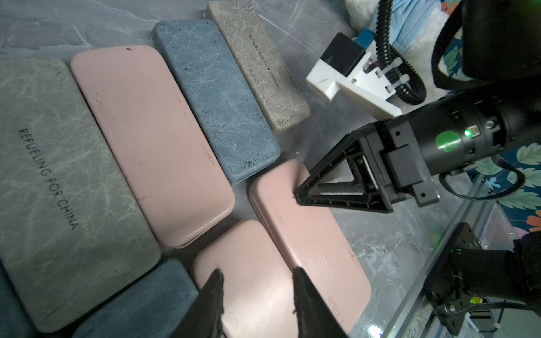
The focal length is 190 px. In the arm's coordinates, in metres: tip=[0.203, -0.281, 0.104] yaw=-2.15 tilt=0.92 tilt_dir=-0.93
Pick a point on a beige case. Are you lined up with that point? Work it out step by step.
Beige case: at (258, 277)
Where the gripper would land if lowered straight down: (231, 266)
Gap right in the picture: about 0.024 m
Gap up in the picture: about -0.009 m
Picture right, in the arm's axes = (cos(yaw), sin(yaw)) = (cos(-2.15), sin(-2.15)) = (-0.547, -0.837)
Picture up, in the arm's axes = (-sin(yaw), cos(yaw)) = (0.837, -0.547)
Move = gap right * picture right + gap up * picture up = 0.024 * (-0.547, -0.837) + (-0.009) * (0.837, -0.547) = (-0.021, -0.015) m
Goal = tip + move = (0.203, -0.281) + (-0.021, -0.015) = (0.182, -0.296) m
Length of the move = sqrt((-0.021)^2 + (-0.015)^2) = 0.026 m
Lined up (within 0.02 m)? 0.026 >= 0.02, so no
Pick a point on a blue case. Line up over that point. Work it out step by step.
Blue case: at (190, 44)
Where the gripper would land if lowered straight down: (231, 266)
Gap right in the picture: about -0.056 m
Gap up in the picture: about 0.188 m
Picture right, in the arm's axes = (cos(yaw), sin(yaw)) = (cos(-2.15), sin(-2.15)) = (-0.547, -0.837)
Picture up, in the arm's axes = (-sin(yaw), cos(yaw)) = (0.837, -0.547)
Move = gap right * picture right + gap up * picture up = -0.056 * (-0.547, -0.837) + 0.188 * (0.837, -0.547) = (0.188, -0.056) m
Goal = tip + move = (0.203, -0.281) + (0.188, -0.056) = (0.391, -0.337) m
Length of the move = sqrt(0.188^2 + (-0.056)^2) = 0.196 m
Already lined up (within 0.02 m)? 0.196 >= 0.02, so no
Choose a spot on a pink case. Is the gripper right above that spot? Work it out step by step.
Pink case: at (162, 151)
Where the gripper would land if lowered straight down: (231, 266)
Gap right in the picture: about -0.062 m
Gap up in the picture: about 0.080 m
Picture right, in the arm's axes = (cos(yaw), sin(yaw)) = (cos(-2.15), sin(-2.15)) = (-0.547, -0.837)
Picture up, in the arm's axes = (-sin(yaw), cos(yaw)) = (0.837, -0.547)
Move = gap right * picture right + gap up * picture up = -0.062 * (-0.547, -0.837) + 0.080 * (0.837, -0.547) = (0.101, 0.008) m
Goal = tip + move = (0.203, -0.281) + (0.101, 0.008) = (0.304, -0.273) m
Length of the move = sqrt(0.101^2 + 0.008^2) = 0.101 m
Lined up (within 0.02 m)? 0.101 >= 0.02, so no
